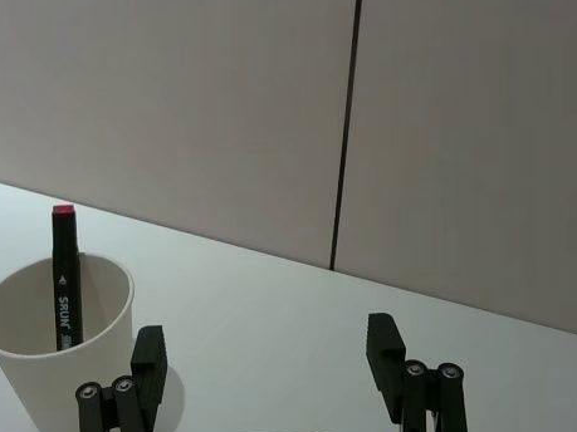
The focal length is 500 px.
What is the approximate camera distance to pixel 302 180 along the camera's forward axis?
0.438 meters

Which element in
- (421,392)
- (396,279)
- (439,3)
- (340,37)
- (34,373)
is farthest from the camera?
(396,279)

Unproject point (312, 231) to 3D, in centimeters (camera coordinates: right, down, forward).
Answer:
(2.2, 1.4, 46.8)

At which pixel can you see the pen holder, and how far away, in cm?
(33,389), 28.0 cm

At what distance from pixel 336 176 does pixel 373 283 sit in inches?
4.34

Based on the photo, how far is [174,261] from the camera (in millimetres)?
492

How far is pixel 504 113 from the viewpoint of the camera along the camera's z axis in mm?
350

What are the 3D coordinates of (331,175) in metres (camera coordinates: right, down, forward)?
(0.036, -0.035, 0.426)

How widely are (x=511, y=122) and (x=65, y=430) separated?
0.357 metres

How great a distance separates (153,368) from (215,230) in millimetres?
365

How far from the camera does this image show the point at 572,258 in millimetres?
385

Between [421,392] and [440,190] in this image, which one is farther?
[440,190]

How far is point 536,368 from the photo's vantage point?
1.319ft

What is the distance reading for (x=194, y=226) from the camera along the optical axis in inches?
20.56

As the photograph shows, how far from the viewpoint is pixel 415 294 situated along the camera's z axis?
456 millimetres

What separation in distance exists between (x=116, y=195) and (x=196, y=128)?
15.2 centimetres

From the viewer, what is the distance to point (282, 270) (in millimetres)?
478

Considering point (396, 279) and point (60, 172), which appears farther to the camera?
point (60, 172)
